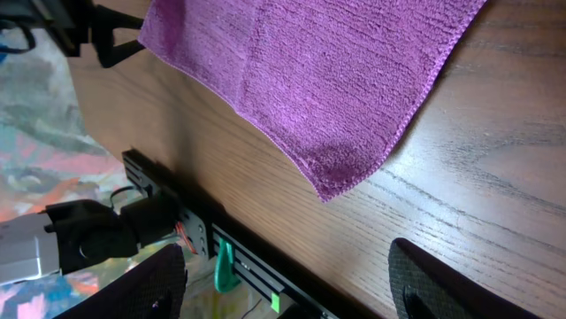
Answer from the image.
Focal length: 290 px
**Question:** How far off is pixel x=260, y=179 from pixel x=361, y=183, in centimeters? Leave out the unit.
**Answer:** 11.9

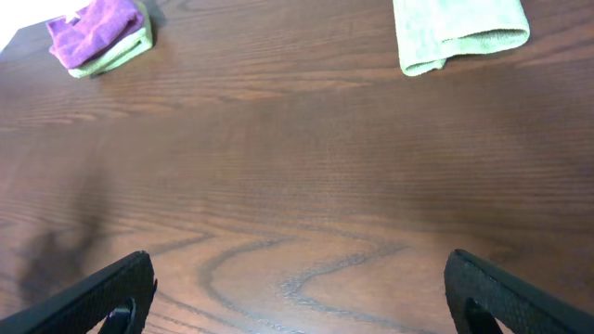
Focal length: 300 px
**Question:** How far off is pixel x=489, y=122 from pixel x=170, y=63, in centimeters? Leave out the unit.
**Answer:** 46.7

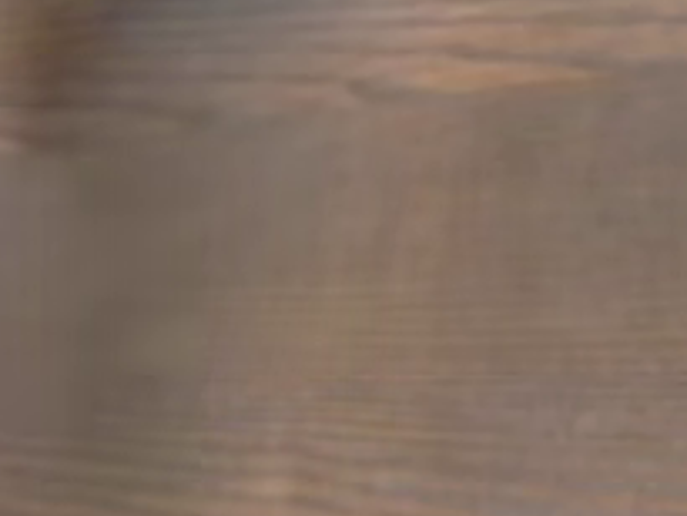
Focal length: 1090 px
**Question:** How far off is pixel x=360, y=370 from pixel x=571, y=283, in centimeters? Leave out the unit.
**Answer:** 7.7

